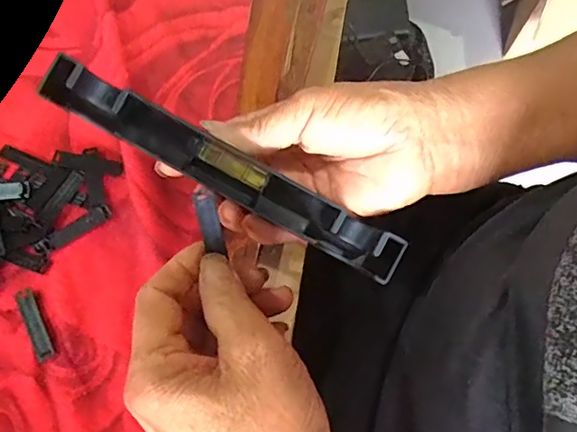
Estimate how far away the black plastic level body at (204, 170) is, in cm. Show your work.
Opposite edges: (47, 72), (397, 265)
True size ≈ 21.8 cm
Apparent size = √((397 − 47)² + (265 − 72)²) = 400 px
Focal length ≈ 520 px
Distance = focal length × true size / apparent size = 520 × 21.8 / 400 = 28.3 cm
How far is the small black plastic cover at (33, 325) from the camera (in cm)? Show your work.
Opposite edges: (22, 290), (47, 360)
True size ≈ 4.5 cm
Apparent size = √((47 − 22)² + (360 − 290)²) = 74 px
Distance = focal length × true size / apparent size = 520 × 4.5 / 74 = 31.6 cm
